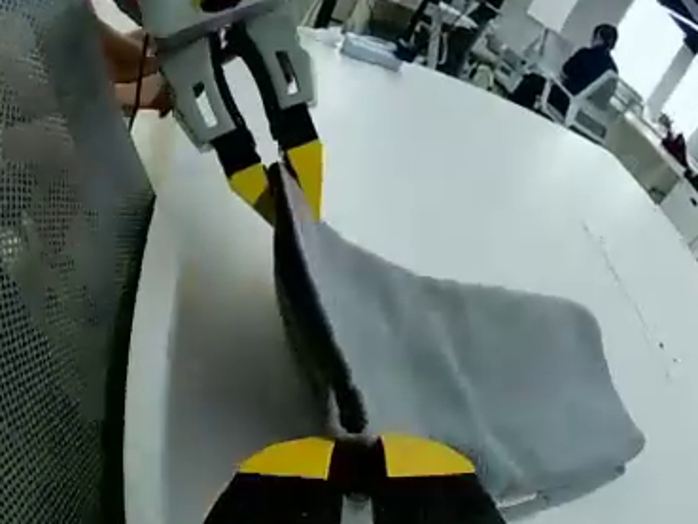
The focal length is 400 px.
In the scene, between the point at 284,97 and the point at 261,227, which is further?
the point at 261,227

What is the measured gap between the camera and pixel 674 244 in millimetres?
743

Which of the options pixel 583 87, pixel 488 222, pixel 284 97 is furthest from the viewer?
pixel 583 87

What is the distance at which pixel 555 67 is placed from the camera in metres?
2.694

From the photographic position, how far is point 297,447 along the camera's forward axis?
98 mm

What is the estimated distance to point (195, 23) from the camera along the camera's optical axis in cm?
15.7

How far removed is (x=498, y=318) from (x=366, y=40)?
58.2 cm

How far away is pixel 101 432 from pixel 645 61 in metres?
6.393

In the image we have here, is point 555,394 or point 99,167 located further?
point 555,394

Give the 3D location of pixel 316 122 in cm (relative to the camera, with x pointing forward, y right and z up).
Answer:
(43.9, -3.7, 16.1)

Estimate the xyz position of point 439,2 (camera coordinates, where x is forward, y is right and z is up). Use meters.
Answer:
(1.928, 0.532, 1.503)

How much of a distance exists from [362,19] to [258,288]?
119.15 inches

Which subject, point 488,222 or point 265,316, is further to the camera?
point 488,222

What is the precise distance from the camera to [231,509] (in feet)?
0.224

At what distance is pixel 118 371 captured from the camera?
20.0 centimetres

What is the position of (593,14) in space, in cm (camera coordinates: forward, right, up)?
(305.9, 261.5, 262.8)

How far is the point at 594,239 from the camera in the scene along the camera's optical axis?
52.7 cm

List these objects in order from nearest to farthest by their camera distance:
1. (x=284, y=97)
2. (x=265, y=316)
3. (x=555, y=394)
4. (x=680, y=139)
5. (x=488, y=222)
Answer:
(x=284, y=97) → (x=265, y=316) → (x=555, y=394) → (x=488, y=222) → (x=680, y=139)

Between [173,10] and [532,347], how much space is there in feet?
1.112

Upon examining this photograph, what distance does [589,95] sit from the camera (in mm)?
2190

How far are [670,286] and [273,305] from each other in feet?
2.328

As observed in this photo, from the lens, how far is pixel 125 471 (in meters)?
0.157

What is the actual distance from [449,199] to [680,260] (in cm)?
71.0
